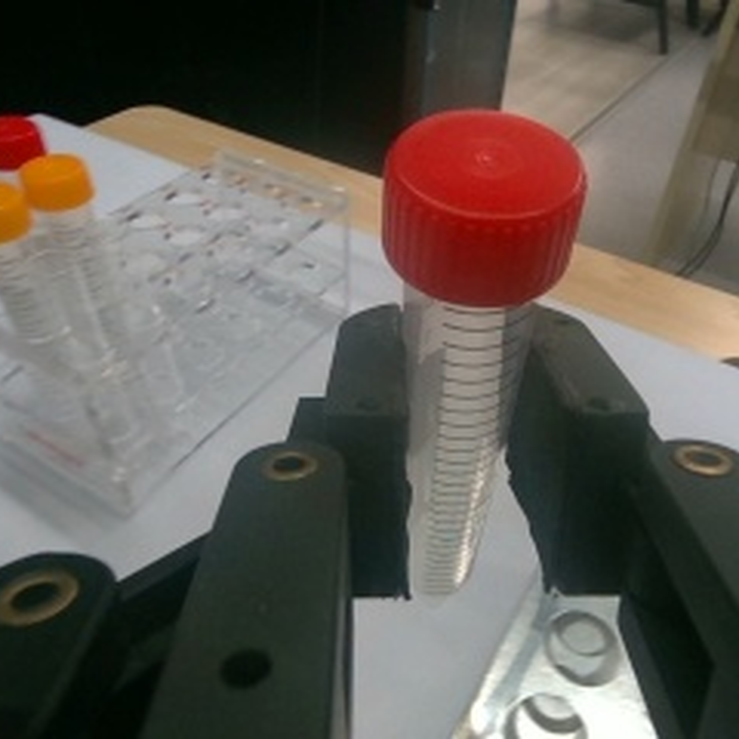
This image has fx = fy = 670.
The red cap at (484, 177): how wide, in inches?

about 0.7 inches

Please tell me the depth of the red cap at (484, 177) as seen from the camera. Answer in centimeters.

about 6.1 centimeters

